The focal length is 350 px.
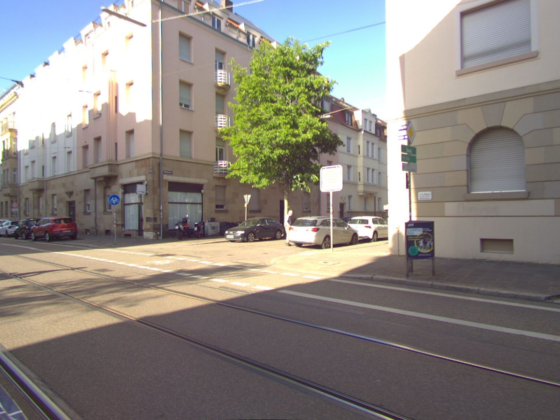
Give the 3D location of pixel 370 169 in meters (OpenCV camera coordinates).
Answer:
(11.39, -4.92, 44.68)

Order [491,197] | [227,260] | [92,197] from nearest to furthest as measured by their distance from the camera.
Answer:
[491,197] → [227,260] → [92,197]

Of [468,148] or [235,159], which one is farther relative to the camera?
[235,159]

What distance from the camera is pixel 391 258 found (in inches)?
426

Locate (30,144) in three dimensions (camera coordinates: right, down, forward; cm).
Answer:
(-2586, -659, 3495)

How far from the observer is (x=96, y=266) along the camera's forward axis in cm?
1031

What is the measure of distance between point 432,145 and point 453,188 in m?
1.46

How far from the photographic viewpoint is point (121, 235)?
2394cm

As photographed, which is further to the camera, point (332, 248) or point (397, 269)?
point (332, 248)

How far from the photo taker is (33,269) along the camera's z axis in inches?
380

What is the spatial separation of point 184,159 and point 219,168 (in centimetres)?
284

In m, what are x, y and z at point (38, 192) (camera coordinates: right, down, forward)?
(-24.73, -1.73, 34.65)

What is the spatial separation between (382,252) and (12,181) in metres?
44.5

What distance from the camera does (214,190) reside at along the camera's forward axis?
2533 cm

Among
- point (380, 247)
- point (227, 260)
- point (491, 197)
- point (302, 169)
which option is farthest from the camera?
point (302, 169)

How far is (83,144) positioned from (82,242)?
10.5 m

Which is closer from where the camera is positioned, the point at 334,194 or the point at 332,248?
the point at 332,248

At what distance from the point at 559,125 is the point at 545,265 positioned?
3.51 m

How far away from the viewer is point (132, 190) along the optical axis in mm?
23329

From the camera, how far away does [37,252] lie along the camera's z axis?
15150 mm

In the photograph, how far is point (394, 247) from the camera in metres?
14.6

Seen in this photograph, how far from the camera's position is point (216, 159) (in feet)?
89.4

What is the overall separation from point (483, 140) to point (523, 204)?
2123 mm
